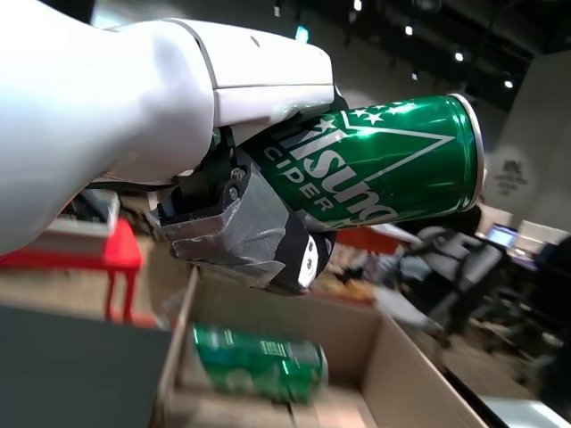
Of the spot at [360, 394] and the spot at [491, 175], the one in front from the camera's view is the spot at [360, 394].
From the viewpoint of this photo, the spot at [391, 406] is 0.331 meters away.
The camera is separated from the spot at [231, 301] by 0.359 meters.
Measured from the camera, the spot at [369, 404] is 0.363 meters away.
